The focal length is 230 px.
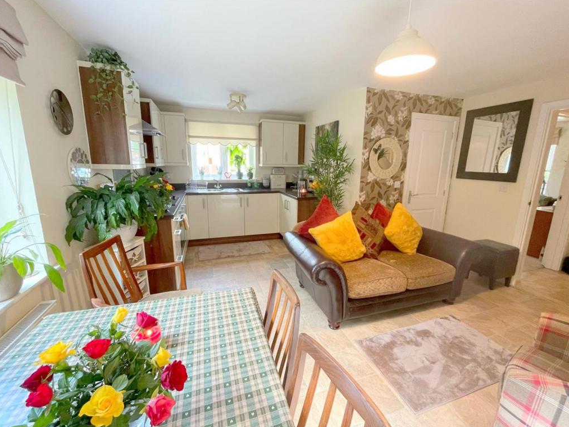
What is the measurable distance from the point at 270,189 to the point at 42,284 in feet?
11.0

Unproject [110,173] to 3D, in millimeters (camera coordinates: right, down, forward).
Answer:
(-1796, -415, 2422)

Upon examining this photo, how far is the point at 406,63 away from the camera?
1.43m

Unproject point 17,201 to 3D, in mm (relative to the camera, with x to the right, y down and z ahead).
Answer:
(-1564, -71, 1374)

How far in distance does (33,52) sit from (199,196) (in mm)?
2580

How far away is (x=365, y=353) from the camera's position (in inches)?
69.6

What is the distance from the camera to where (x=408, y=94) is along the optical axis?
3.07 meters

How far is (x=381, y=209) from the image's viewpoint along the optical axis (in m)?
2.67

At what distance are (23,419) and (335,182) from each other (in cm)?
307

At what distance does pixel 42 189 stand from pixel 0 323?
0.77 metres

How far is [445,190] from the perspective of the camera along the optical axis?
138 inches

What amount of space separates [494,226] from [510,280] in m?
0.67

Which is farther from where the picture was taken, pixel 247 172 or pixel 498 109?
pixel 247 172

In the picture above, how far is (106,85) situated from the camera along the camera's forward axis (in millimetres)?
1970

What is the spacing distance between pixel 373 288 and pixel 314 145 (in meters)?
2.92

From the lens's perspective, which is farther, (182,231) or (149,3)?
(182,231)

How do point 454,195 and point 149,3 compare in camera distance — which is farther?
point 454,195

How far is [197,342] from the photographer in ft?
2.95

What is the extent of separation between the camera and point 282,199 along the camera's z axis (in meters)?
4.25

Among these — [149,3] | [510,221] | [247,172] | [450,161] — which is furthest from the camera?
[247,172]

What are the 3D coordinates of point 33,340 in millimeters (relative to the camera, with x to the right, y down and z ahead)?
(-967, 491, 906)

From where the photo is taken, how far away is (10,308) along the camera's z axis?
3.84 feet

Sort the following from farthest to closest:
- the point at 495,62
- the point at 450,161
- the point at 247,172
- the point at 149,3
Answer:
the point at 247,172
the point at 450,161
the point at 495,62
the point at 149,3
